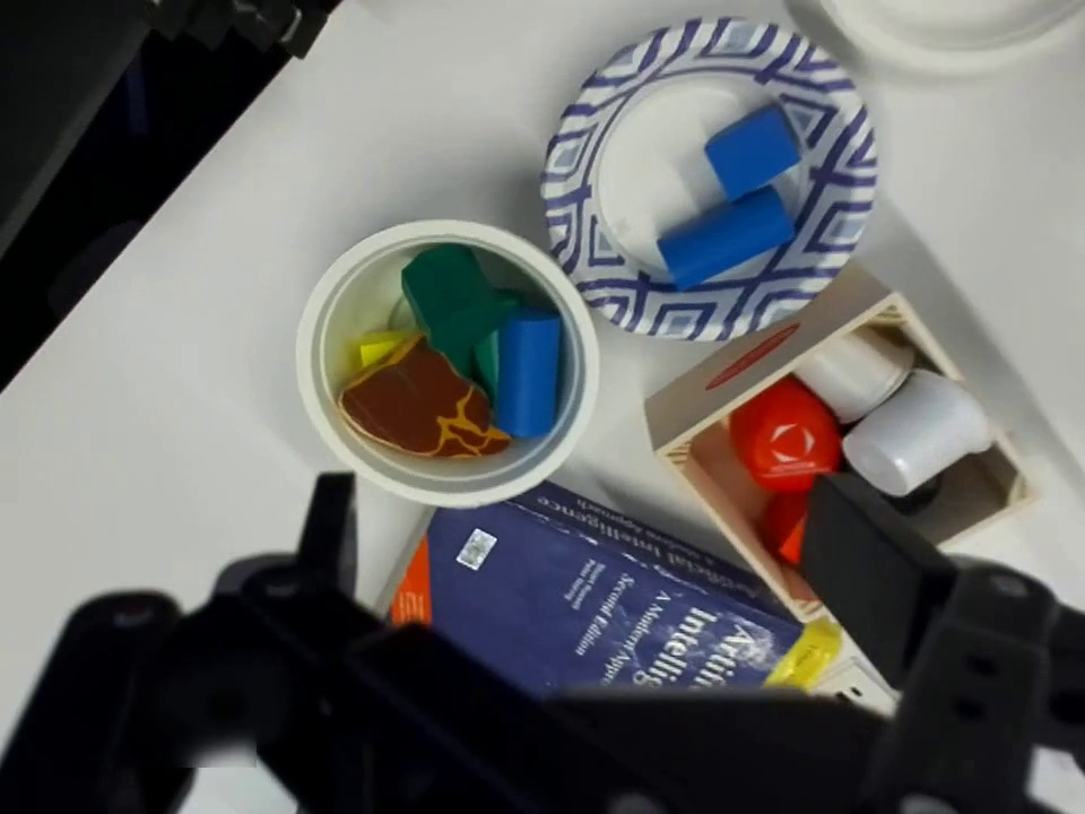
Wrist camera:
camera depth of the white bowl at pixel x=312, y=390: 442 mm
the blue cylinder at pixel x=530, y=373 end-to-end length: 70 mm
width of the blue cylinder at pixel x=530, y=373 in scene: 34 mm
